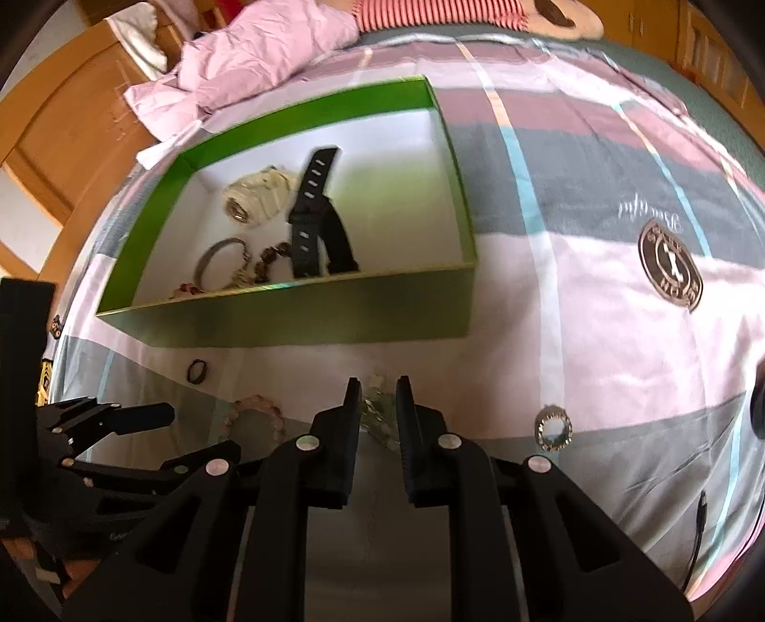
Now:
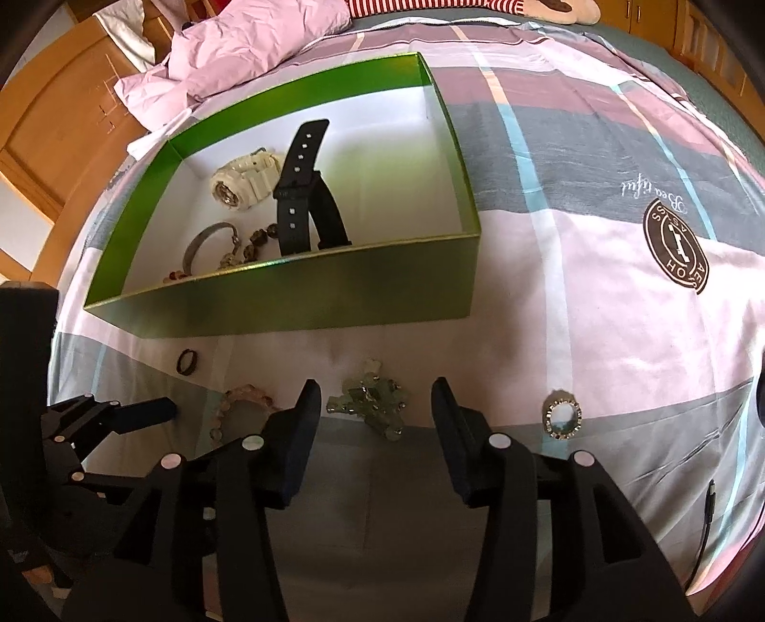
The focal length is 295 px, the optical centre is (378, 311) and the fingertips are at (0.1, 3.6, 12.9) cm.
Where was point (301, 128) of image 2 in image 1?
[312, 155]
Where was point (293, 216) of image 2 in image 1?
[304, 239]
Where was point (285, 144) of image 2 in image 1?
[294, 164]
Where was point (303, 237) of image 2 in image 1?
[314, 259]
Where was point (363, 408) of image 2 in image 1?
[367, 420]
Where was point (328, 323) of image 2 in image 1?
[335, 340]
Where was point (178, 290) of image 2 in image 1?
[192, 304]
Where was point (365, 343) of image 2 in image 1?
[369, 359]
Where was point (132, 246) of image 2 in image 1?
[143, 256]
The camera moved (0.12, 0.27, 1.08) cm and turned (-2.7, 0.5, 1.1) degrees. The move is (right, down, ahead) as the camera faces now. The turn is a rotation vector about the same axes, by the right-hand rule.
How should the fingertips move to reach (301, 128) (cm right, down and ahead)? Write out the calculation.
Same point in image 1: (312, 155)
Lens distortion: too large to triangulate
Depth by eye ≈ 12.7 cm
Right of the camera ≈ -4.0 cm
Down from the camera ≈ -9.4 cm
From the fingertips = (right, down, depth) - fingertips = (-4.0, -9.4, 12.7) - (0.1, 3.6, 12.9) = (-4.1, -13.0, -0.2) cm
If I closed now, would that point be between the fingertips? no
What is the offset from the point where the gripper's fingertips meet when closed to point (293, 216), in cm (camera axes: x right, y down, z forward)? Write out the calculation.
Same point in image 1: (304, 239)
Lens distortion: small
Without the rotation = (304, 239) rotated by (2.7, -0.5, -1.1) degrees = (299, 225)
Disparity in y = 225 - 216 = 9 px, too small to triangulate
Depth by eye ≈ 12.9 cm
Right of the camera ≈ -4.0 cm
Down from the camera ≈ -4.4 cm
From the fingertips = (right, down, depth) - fingertips = (-4.0, -4.4, 12.9) - (0.1, 3.6, 12.9) = (-4.1, -8.0, 0.0) cm
If I closed now, would that point be between the fingertips? no
